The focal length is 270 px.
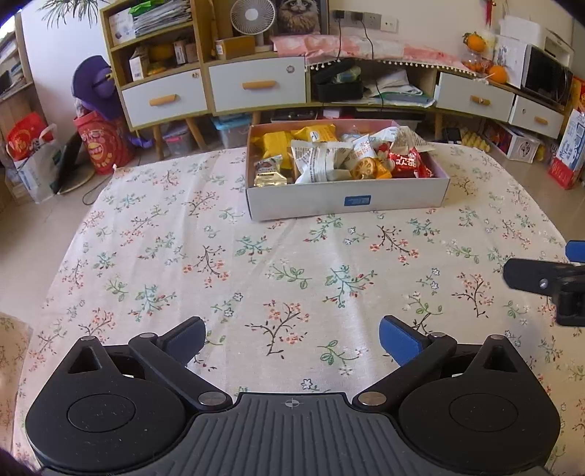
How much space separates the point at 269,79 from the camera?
87.8cm

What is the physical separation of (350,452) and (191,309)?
231 millimetres

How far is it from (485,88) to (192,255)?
133.2cm

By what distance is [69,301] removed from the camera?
25.1 centimetres

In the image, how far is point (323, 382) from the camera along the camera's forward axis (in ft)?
0.639

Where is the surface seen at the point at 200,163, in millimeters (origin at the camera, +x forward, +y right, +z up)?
(425, -157, 152)

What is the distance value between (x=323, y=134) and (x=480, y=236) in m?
0.256

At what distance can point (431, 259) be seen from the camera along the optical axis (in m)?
0.267

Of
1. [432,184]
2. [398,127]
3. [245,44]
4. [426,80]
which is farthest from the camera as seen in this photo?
[426,80]

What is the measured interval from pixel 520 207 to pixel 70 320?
2.153 feet

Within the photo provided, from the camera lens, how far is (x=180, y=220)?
0.333m

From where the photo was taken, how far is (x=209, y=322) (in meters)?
0.237

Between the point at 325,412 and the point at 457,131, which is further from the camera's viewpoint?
the point at 457,131

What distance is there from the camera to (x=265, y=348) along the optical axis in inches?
8.58

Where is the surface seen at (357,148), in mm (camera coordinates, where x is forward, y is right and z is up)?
(309, 78, 128)

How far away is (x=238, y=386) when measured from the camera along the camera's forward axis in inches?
7.69

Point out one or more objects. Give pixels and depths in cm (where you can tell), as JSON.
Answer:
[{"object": "orange biscuit packet", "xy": [367, 168], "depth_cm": 29.9}, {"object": "shallow white box", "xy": [347, 199], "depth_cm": 30.4}, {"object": "fan", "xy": [251, 16]}, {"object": "floral tablecloth", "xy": [255, 264], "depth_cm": 28.0}]

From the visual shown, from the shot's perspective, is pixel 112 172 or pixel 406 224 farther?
pixel 112 172
